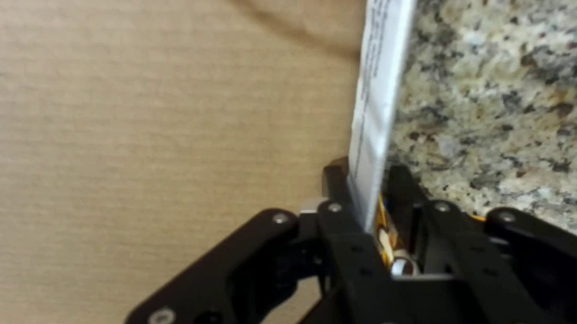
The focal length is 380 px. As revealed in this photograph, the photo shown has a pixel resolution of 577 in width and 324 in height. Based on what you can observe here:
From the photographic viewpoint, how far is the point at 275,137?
6.46 inches

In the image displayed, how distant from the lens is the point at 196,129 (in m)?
0.164

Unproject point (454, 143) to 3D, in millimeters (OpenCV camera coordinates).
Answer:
(71, -8, 161)

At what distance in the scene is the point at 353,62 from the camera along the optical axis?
14.3 cm

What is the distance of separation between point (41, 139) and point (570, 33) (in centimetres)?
21.5

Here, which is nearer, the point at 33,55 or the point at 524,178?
the point at 33,55

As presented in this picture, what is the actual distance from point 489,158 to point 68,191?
0.197 m

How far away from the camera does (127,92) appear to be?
0.156 m

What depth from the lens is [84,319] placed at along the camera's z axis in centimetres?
25.5

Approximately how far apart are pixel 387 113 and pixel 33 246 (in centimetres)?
20.5

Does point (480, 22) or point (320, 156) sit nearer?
point (480, 22)

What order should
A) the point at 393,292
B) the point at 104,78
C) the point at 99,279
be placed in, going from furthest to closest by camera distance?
the point at 99,279
the point at 104,78
the point at 393,292

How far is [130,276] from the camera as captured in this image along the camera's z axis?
226 mm

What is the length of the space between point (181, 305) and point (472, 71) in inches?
5.00

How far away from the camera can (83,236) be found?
0.683ft

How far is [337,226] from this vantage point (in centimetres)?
11.7

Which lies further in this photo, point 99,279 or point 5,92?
point 99,279

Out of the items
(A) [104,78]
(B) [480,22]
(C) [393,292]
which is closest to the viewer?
(C) [393,292]

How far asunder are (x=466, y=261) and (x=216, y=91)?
0.108 metres

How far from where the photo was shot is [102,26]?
0.462ft

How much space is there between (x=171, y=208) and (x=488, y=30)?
15.8cm

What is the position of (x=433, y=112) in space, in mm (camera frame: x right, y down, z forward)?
(59, -20, 153)

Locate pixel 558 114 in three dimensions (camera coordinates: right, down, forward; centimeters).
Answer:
(10.8, -1.9, 15.0)
